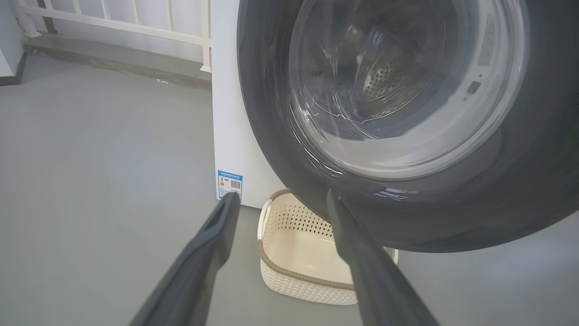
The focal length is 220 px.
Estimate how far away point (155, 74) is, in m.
1.193
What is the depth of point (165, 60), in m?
1.241
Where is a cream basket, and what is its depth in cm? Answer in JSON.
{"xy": [307, 267], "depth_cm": 54.6}
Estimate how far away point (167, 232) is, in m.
0.547
